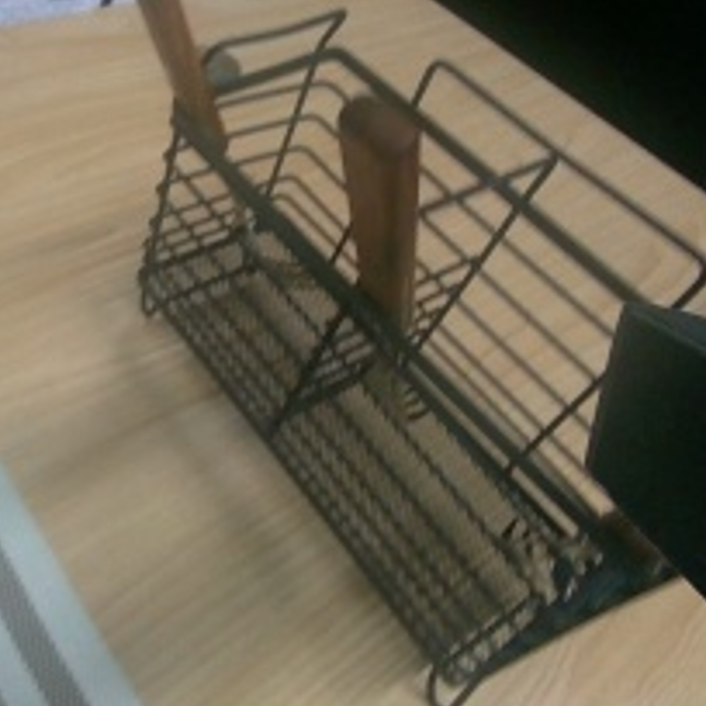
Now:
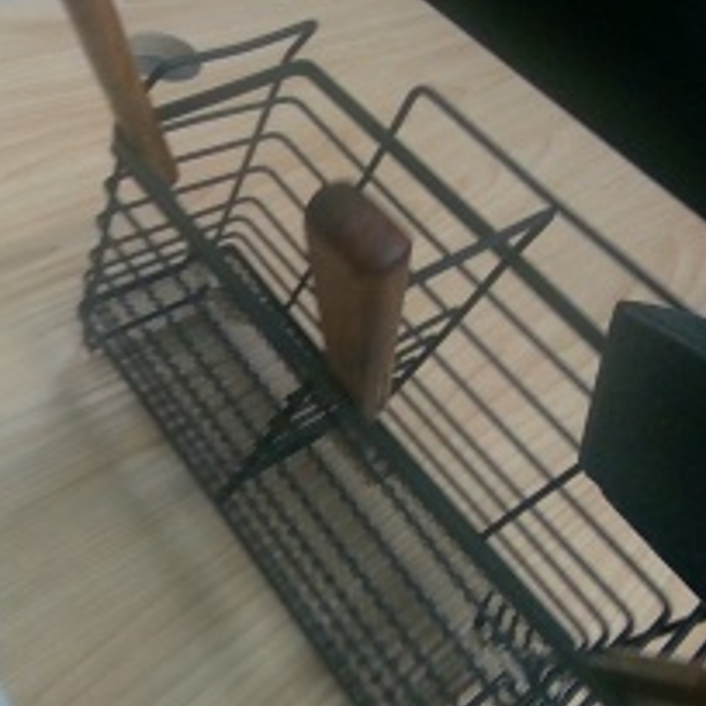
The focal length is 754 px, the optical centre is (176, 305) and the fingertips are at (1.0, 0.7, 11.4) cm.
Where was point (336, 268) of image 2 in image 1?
[361, 157]
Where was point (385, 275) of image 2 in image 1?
[400, 160]
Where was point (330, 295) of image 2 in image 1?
[358, 190]
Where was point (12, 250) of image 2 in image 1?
[76, 232]
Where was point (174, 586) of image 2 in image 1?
[230, 514]
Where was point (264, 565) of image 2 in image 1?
[313, 494]
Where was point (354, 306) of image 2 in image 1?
[377, 194]
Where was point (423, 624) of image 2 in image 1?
[475, 540]
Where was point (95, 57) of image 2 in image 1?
[158, 36]
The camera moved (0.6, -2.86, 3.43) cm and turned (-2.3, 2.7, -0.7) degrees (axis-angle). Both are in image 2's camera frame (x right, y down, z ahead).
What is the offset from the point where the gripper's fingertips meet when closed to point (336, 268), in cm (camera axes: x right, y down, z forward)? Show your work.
Same point in image 1: (361, 157)
Lens distortion: small
Corrected for the turn = (361, 157) rotated by (2.3, -2.7, 0.7) degrees = (327, 129)
Disparity in y = 129 - 268 = -139 px
Pixels from centre = 129 - 305 = -176 px
Depth = (focal length * move down - pixels from centre * move ahead) / disparity = (754 * (-2.86) - (-176) * 3.43) / (-139) = (-2156.44 - (-603.68)) / (-139) = -1552.76 / (-139) = 11.2 cm
Right of the camera = (x - centre x) * depth / focal length = (336 - 176) * 11.2 / 754 = 2.4 cm
Down from the camera = (y - centre y) * depth / focal length = (268 - 305) * 11.2 / 754 = -0.5 cm
Offset = (right, down, depth) - fingertips = (2.4, -0.5, 11.2) - (1.0, 0.7, 11.4) = (1.4, -1.2, -0.2) cm
Is that point where the fingertips would close? maybe
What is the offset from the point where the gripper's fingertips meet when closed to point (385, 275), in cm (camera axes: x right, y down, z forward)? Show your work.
Same point in image 1: (400, 160)
Lens distortion: small
Corrected for the turn = (400, 160) rotated by (2.3, -2.7, 0.7) degrees = (365, 133)
Disparity in y = 133 - 275 = -142 px
Pixels from centre = 133 - 305 = -172 px
Depth = (focal length * move down - pixels from centre * move ahead) / disparity = (754 * (-2.86) - (-172) * 3.43) / (-142) = (-2156.44 - (-589.96)) / (-142) = -1566.48 / (-142) = 11.0 cm
Right of the camera = (x - centre x) * depth / focal length = (385 - 176) * 11.0 / 754 = 3.0 cm
Down from the camera = (y - centre y) * depth / focal length = (275 - 305) * 11.0 / 754 = -0.4 cm
Offset = (right, down, depth) - fingertips = (3.0, -0.4, 11.0) - (1.0, 0.7, 11.4) = (2.0, -1.1, -0.4) cm
Is that point where the fingertips would close? maybe
